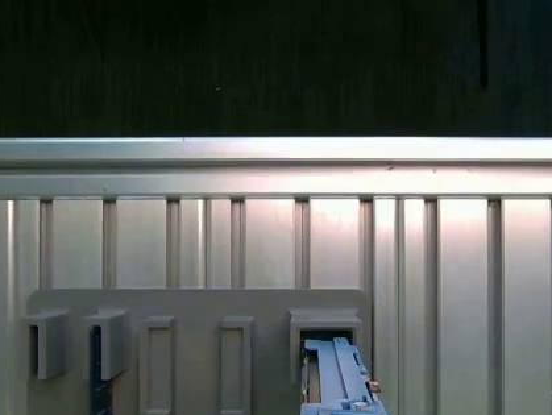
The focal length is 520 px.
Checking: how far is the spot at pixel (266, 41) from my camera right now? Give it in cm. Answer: around 117.6 cm
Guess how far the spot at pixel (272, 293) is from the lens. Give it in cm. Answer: around 31.0 cm
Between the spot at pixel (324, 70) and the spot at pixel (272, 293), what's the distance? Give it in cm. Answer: around 92.7 cm
